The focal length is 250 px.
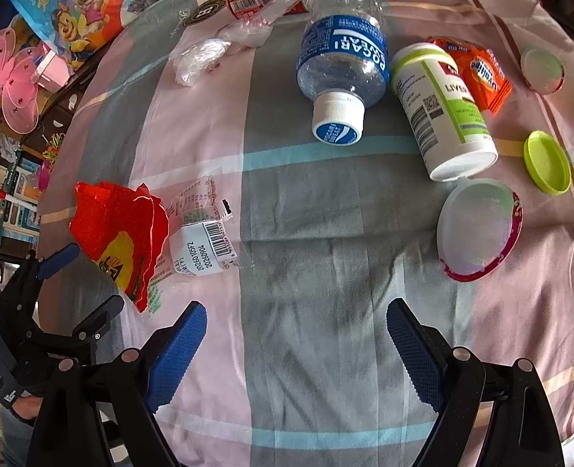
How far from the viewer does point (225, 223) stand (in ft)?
0.595

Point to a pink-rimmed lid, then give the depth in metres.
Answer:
(477, 229), 0.129 metres

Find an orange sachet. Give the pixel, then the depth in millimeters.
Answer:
[482, 73], 118 millimeters

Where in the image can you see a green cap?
(547, 162)

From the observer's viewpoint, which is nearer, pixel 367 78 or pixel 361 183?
pixel 367 78

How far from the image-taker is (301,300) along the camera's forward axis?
157 mm

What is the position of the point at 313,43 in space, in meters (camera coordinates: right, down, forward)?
(0.015, -0.120, 0.127)

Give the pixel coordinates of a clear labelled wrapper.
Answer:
[202,234]

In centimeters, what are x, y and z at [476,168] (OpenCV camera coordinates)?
(12.2, -4.3, 12.6)

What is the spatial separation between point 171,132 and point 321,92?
0.527ft

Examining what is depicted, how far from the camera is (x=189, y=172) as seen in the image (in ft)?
0.659

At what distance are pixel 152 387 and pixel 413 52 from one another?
0.709 feet

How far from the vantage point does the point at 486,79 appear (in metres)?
0.119

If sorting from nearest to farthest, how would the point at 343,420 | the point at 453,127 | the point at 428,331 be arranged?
the point at 428,331
the point at 453,127
the point at 343,420

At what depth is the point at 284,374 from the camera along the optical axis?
150mm

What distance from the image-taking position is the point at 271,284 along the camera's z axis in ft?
0.537

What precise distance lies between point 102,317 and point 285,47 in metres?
0.294

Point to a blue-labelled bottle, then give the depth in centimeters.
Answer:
[341, 66], 12.5 centimeters

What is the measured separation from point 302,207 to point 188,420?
0.197 metres

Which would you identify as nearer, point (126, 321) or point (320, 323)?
point (320, 323)

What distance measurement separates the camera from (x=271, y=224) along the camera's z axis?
0.567ft

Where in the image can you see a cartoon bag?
(79, 8)

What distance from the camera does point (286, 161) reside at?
179 mm
